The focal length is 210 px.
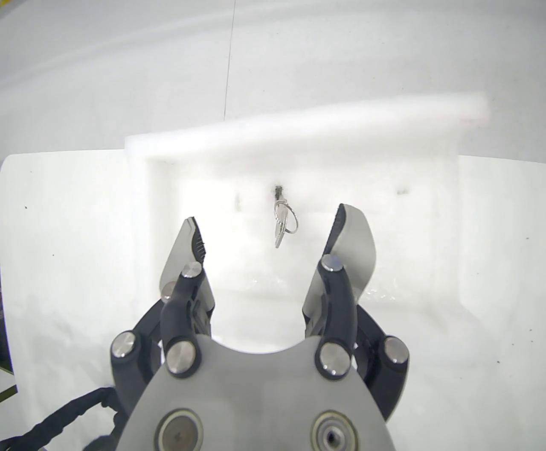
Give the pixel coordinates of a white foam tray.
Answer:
(298, 125)

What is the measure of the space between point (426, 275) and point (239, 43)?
1047 millimetres

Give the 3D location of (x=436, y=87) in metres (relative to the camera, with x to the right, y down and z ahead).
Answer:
(0.583, -0.456, 0.633)

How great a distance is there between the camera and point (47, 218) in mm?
270

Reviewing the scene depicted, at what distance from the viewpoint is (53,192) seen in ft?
0.864

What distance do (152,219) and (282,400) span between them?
0.203 m

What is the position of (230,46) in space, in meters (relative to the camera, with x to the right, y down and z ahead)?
(-0.150, -0.733, 0.812)

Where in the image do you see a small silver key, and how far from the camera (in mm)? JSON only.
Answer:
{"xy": [280, 226], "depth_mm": 167}

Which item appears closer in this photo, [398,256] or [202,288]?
[202,288]

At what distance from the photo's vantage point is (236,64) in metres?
0.803

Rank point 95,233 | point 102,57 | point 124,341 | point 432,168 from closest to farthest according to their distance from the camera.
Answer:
1. point 124,341
2. point 432,168
3. point 95,233
4. point 102,57

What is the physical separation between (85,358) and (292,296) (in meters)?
0.318

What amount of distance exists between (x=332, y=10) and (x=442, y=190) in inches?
39.04

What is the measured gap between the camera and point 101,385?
0.853 ft

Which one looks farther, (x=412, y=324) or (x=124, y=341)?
(x=412, y=324)

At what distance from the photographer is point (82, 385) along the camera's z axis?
0.892 feet

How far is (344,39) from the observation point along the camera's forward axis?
0.704 metres

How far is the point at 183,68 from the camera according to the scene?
0.863 meters

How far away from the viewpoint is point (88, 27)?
1031 millimetres
